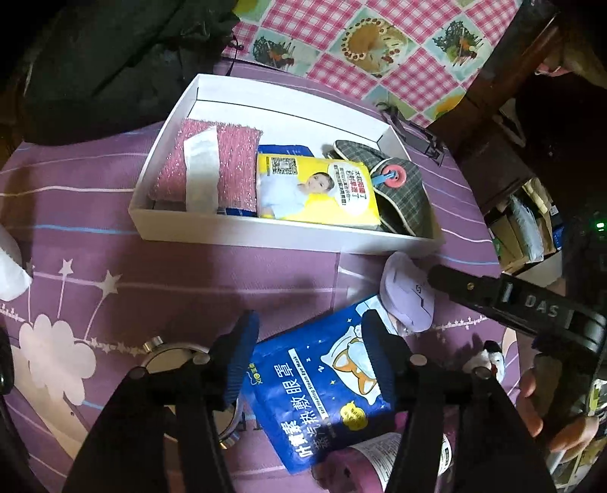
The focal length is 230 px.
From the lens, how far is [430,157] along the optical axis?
0.368m

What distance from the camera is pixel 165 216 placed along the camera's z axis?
11.7 centimetres

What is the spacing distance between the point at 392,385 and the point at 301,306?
100 mm

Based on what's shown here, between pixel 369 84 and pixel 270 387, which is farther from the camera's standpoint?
pixel 369 84

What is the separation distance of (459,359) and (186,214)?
0.283 metres

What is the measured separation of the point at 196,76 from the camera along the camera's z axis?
0.175 meters

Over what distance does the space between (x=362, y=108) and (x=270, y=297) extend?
0.380 metres

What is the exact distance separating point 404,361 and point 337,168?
0.521 feet

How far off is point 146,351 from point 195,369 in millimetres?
75

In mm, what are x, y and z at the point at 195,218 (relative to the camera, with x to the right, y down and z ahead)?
(-67, -21, 124)

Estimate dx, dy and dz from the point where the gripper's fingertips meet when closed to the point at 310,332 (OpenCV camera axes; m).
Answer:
(0.001, 0.017, 0.019)

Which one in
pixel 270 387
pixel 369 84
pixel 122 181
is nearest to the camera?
pixel 270 387

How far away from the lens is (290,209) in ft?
0.540

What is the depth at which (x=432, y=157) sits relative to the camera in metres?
0.367

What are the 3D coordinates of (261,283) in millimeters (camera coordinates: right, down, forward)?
(-33, 20, 159)

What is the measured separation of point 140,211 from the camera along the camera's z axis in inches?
4.27

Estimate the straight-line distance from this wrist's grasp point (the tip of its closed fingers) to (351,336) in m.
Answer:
0.043

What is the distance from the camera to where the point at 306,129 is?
0.836 feet

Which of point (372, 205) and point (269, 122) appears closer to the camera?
point (372, 205)

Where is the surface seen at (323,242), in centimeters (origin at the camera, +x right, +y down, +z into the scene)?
(1.1, -0.9, 17.3)

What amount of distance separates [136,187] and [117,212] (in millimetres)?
51

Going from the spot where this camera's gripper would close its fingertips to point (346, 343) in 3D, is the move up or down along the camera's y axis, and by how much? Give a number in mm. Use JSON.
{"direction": "down", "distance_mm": 26}

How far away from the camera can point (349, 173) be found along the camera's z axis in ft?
0.617

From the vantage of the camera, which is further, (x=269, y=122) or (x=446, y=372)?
(x=269, y=122)

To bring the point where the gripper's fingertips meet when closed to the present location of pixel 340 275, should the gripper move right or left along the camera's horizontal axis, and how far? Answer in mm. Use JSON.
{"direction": "right", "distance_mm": 26}

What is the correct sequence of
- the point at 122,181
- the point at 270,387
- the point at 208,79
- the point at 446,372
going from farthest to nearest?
the point at 208,79 → the point at 122,181 → the point at 270,387 → the point at 446,372

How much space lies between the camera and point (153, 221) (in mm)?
120
